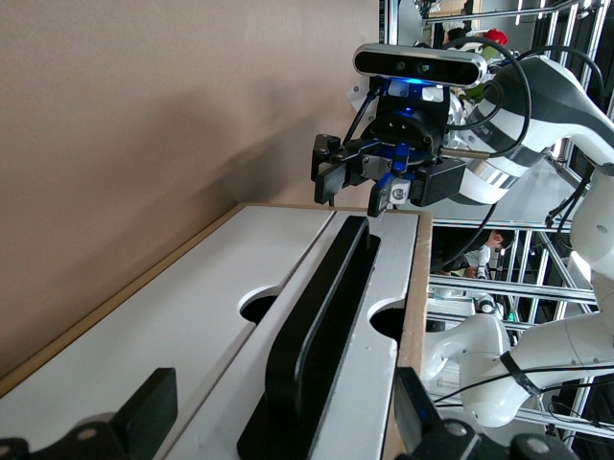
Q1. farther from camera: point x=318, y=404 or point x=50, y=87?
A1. Point x=50, y=87 is further.

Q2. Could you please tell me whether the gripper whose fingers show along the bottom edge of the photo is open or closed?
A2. The gripper is open, with its two fingers spread apart.

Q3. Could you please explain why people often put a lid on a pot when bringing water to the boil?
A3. A lid keeps the heat in, so the water boils sooner.

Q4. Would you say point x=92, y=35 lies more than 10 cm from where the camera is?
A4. Yes

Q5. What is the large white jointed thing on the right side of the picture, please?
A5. It is a white robot arm.

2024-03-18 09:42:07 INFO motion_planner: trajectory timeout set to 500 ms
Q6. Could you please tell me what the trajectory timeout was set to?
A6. 500 ms

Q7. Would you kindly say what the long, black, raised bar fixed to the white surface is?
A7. A black handle

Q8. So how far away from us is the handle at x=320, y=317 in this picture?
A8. Maybe 17.7 cm.

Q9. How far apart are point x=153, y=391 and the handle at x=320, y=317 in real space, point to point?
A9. It comes to 7.8 cm.

